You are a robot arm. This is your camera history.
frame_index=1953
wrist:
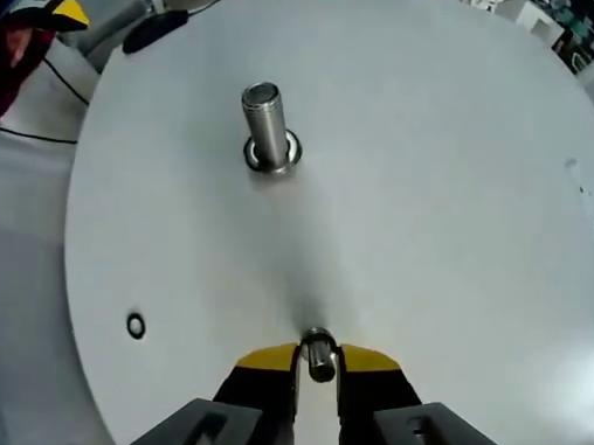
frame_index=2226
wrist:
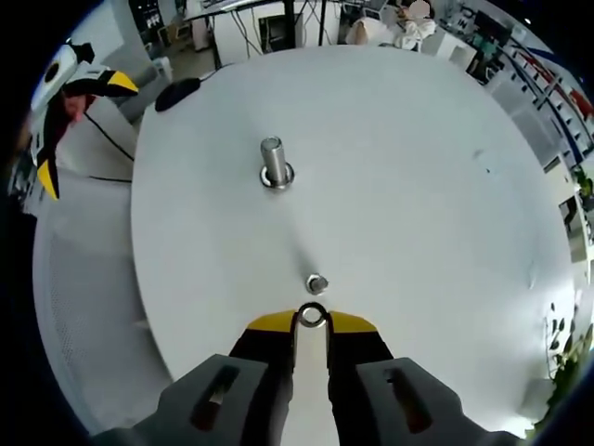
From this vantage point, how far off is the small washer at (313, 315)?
5.0 inches

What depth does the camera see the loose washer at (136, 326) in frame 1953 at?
5.4 inches

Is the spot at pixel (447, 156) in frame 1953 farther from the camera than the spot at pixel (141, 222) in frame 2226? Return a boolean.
False

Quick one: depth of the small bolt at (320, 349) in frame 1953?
4.7 inches

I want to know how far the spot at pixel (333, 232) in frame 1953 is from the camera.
6.0 inches

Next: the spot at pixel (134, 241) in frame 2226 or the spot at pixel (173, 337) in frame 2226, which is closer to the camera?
The spot at pixel (173, 337) in frame 2226

